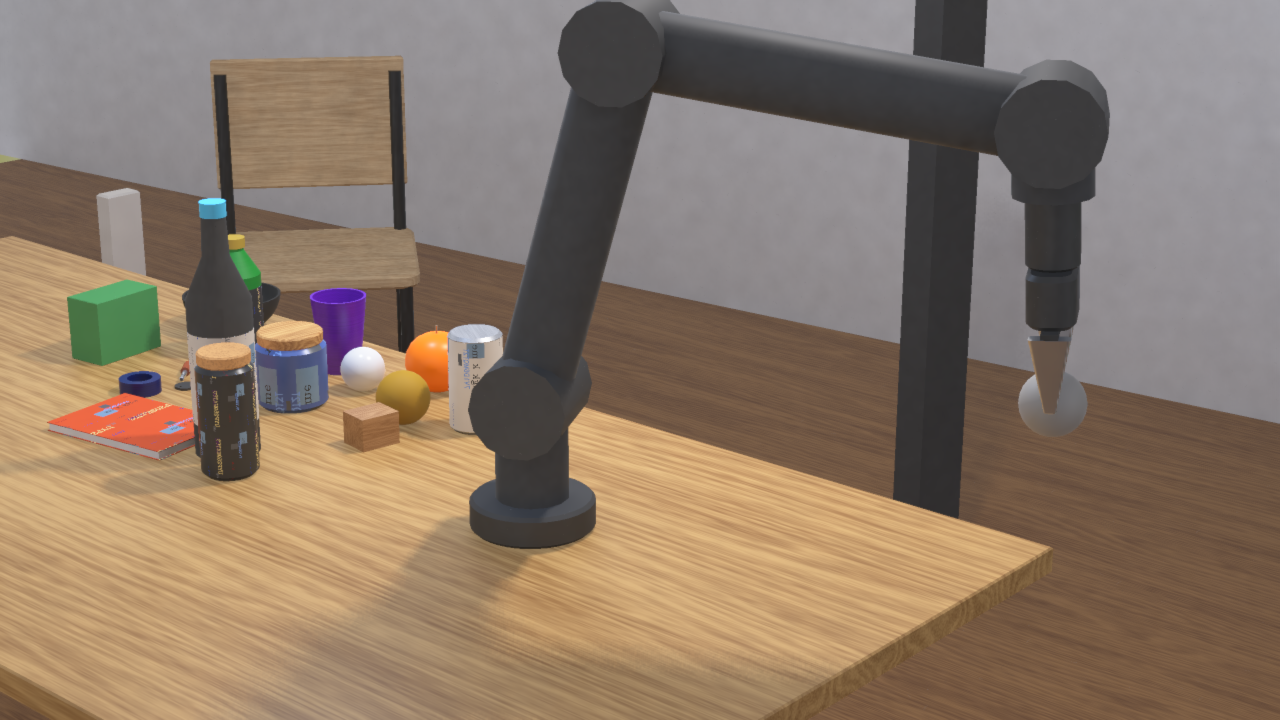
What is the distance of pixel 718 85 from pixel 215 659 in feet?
2.35

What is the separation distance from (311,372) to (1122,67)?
109.92 inches

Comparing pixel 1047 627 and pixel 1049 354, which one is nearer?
pixel 1049 354

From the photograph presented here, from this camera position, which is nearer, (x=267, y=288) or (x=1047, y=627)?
(x=267, y=288)

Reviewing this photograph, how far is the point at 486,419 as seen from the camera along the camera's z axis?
6.792 feet

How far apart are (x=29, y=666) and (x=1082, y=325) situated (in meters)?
3.52

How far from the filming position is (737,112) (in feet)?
17.70

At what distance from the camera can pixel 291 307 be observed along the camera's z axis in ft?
18.27

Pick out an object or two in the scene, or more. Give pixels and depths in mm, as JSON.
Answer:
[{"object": "jar", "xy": [226, 411], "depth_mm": 2245}, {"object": "cup", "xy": [339, 322], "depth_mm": 2604}]

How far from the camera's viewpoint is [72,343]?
2.69m

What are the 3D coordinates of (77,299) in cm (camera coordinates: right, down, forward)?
(-74.5, -8.0, 266.2)

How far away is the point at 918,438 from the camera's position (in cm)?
365.9

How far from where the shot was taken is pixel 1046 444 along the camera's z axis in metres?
4.56

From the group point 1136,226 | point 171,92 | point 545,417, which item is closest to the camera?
point 545,417

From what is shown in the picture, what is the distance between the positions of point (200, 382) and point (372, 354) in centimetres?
34.7

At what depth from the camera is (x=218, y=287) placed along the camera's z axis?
7.483 ft

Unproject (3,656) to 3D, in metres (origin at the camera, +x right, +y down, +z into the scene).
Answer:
(-0.589, 0.274, 1.859)

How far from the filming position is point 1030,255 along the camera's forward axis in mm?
1926
